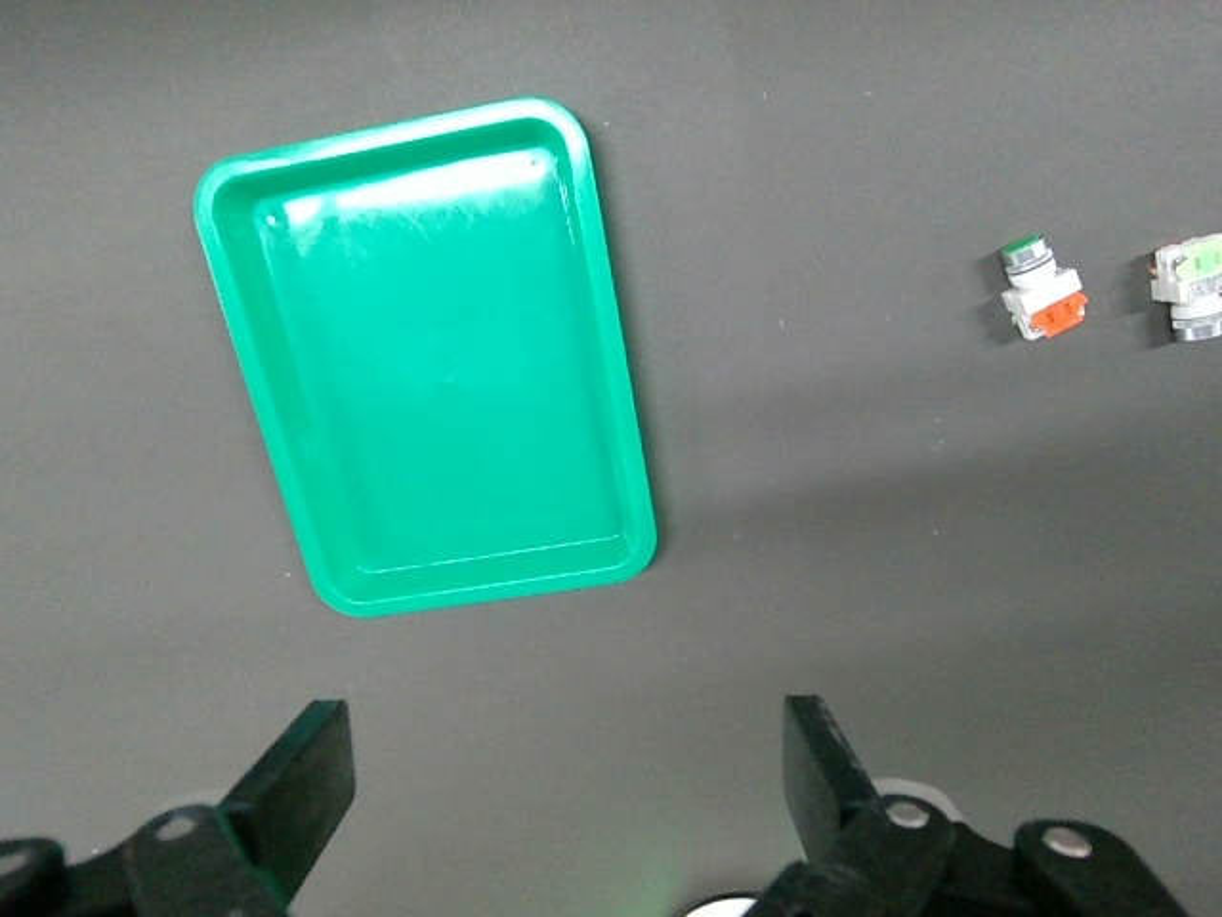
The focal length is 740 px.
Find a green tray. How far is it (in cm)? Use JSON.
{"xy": [413, 272], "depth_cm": 51.6}
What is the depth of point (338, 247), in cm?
51.3
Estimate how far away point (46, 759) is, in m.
0.66
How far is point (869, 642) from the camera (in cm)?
58.3
